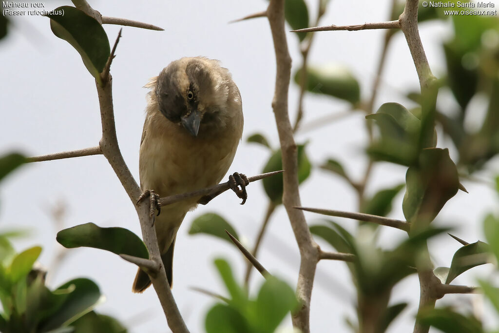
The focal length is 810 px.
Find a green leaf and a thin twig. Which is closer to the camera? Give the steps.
Green leaf: pixel (104, 239), depth ≈ 40.2 cm
Thin twig: pixel (211, 189), depth ≈ 46.5 cm
Depths: 40.2 < 46.5
Answer: green leaf
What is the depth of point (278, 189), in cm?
55.9
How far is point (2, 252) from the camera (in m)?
0.436
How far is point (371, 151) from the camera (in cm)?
31.3
